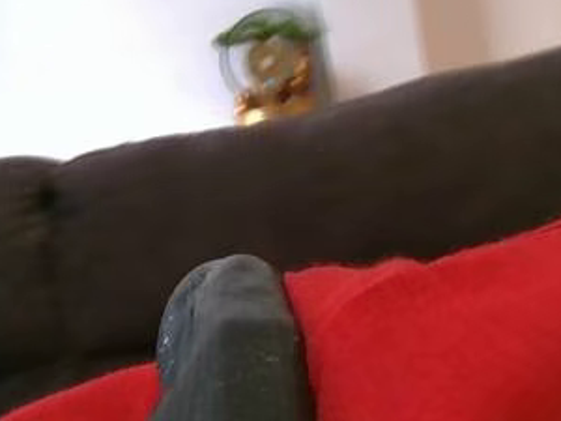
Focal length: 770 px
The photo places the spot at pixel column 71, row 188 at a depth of 28 inches.
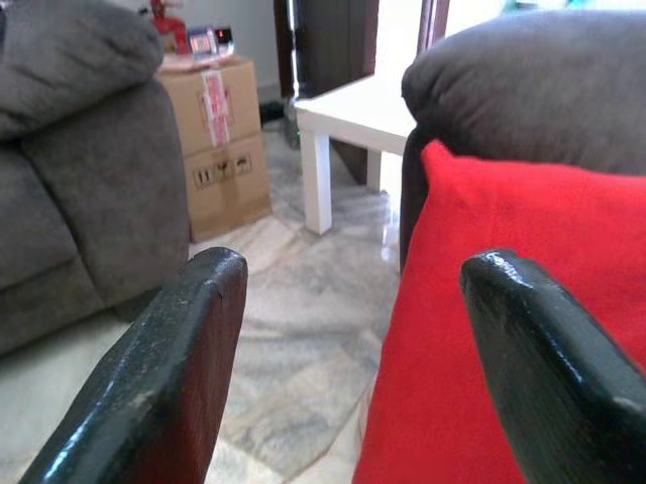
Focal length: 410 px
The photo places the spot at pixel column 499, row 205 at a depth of 11 inches.
